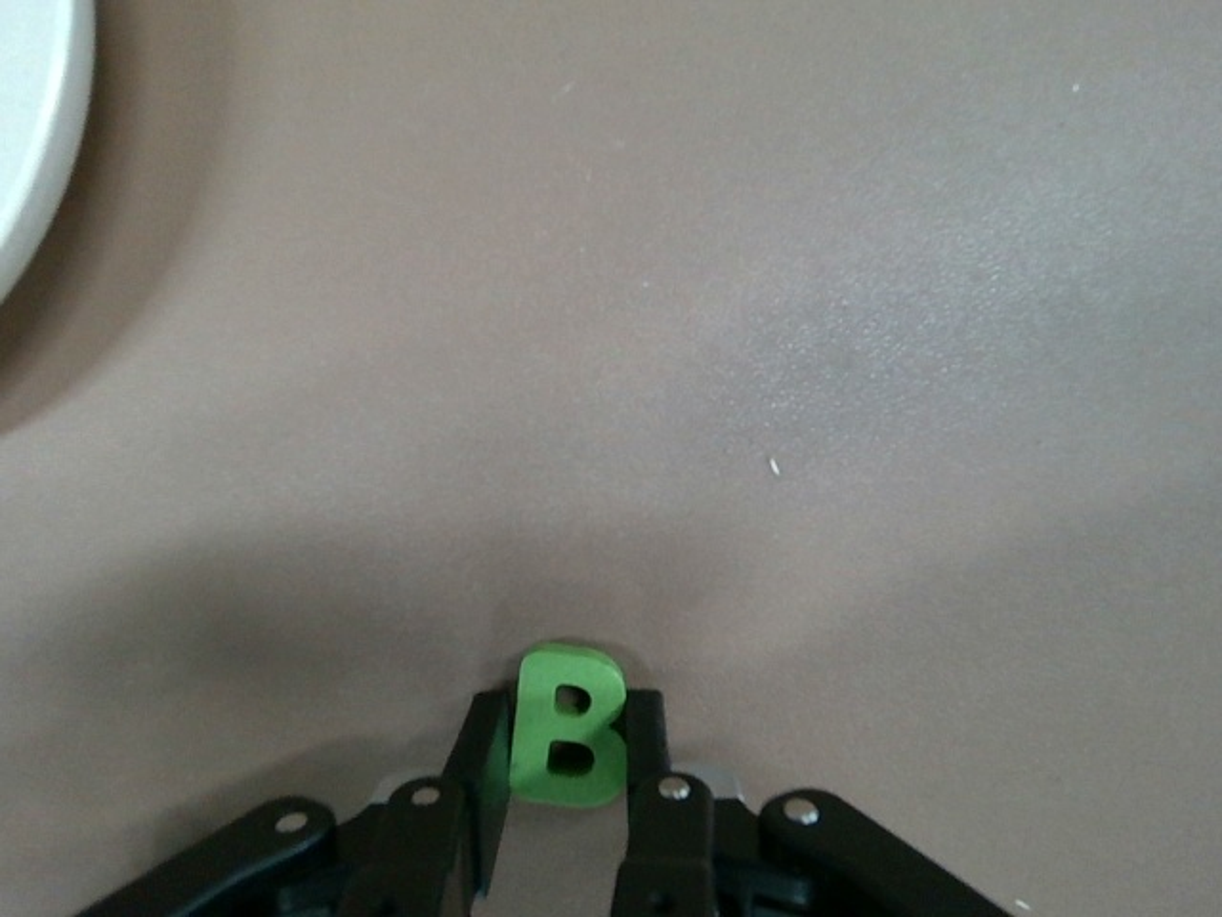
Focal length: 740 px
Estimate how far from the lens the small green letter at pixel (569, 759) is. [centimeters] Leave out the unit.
15.7

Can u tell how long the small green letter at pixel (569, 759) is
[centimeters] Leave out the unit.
3.3

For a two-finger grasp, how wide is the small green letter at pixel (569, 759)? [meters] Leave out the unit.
0.020

